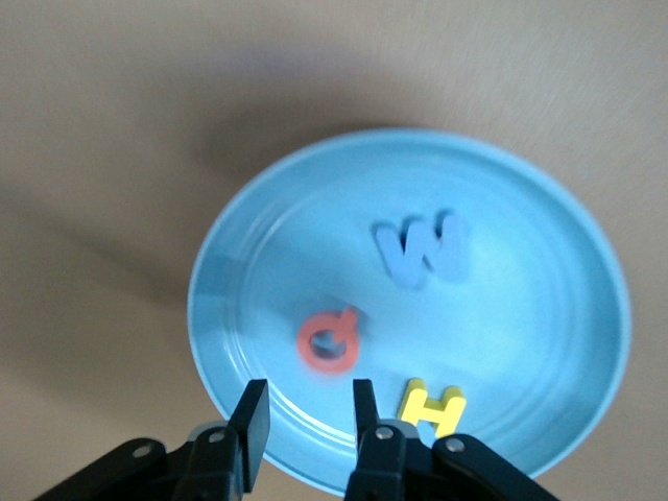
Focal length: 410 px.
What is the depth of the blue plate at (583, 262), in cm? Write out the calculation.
Actual span ≈ 19.2 cm
Edge pixels: (188, 328), (626, 288)
Apparent span = √((626 - 188)² + (328 - 288)²) = 440 px
Depth = focal length × actual span / apparent span = 410 × 19.2 / 440 = 17.9 cm
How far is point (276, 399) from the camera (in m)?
0.217
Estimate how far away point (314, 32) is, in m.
0.163
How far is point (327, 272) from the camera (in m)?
0.192
